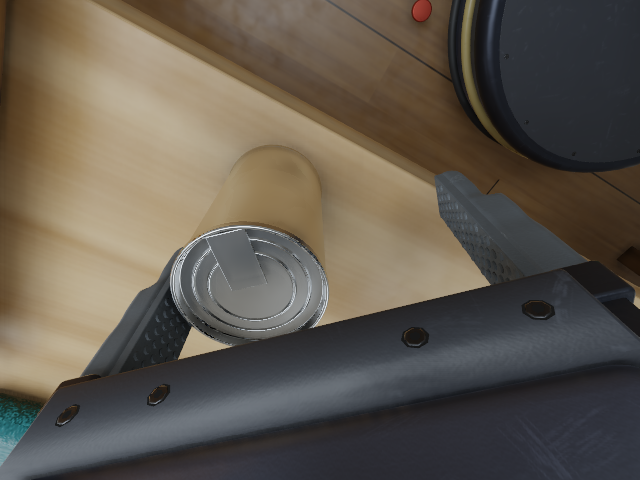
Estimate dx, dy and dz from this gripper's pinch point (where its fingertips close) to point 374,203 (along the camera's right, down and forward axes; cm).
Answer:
(3.7, -1.9, 6.0)

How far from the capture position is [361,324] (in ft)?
0.217

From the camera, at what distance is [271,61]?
0.811m

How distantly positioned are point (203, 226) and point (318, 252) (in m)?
0.042

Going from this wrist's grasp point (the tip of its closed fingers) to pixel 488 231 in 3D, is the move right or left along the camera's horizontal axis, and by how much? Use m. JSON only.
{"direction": "right", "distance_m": 0.052}

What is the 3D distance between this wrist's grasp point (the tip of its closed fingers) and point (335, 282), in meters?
0.099

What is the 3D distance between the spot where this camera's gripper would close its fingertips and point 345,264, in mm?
89

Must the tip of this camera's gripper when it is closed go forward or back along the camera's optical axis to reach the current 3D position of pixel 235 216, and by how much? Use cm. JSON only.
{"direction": "back", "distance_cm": 3.9}

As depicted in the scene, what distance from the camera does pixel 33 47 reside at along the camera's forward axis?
0.554 ft

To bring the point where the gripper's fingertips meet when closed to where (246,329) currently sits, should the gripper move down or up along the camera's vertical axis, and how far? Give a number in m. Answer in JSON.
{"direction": "down", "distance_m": 0.041}

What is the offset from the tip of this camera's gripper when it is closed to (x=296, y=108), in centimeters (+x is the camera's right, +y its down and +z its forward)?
(-1.1, -7.1, 3.9)

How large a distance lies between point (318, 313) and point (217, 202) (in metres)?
0.061

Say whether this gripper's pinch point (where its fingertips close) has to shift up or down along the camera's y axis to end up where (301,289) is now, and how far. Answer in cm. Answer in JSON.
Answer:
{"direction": "down", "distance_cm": 2.3}

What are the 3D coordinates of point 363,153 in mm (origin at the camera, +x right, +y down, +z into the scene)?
(26, -51, 200)

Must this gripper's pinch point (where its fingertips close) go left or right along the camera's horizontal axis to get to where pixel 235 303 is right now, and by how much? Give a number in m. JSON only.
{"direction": "left", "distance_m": 0.030}

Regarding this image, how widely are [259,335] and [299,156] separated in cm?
10.4

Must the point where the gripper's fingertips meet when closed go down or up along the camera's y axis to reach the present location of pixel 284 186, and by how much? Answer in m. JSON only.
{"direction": "up", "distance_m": 0.018}

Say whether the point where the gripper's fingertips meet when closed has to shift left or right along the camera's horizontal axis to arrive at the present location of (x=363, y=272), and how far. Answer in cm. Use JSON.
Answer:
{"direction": "right", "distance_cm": 3.3}

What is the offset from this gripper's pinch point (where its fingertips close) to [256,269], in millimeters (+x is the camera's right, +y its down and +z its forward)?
(-20, 15, -35)

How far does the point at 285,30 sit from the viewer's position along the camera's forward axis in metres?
0.780
